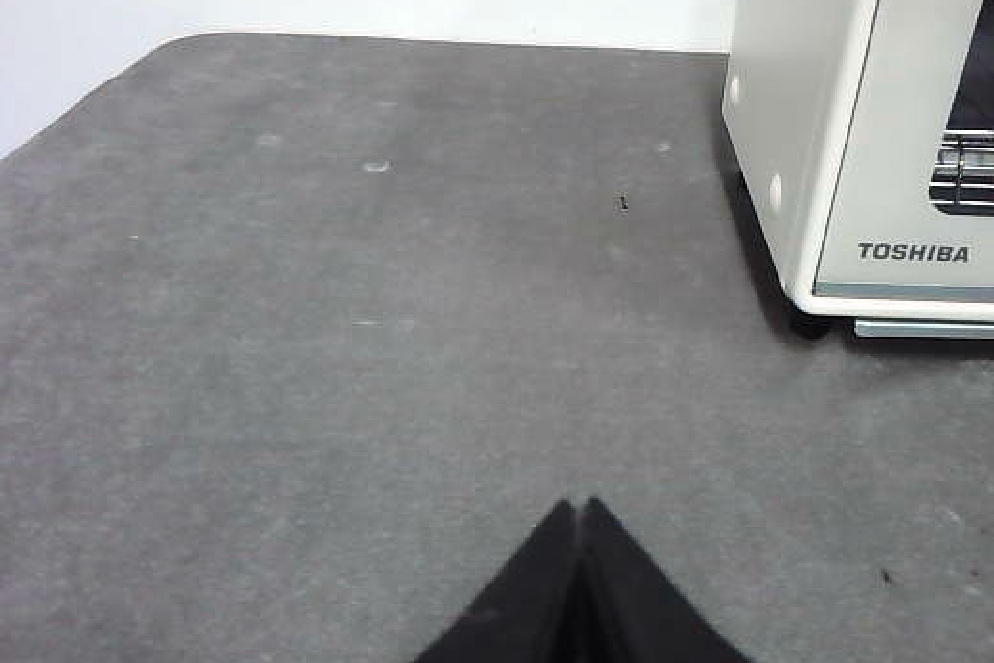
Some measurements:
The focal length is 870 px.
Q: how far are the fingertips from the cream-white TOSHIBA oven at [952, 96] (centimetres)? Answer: about 23.2 cm
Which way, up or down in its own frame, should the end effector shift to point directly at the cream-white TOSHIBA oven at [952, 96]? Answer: up
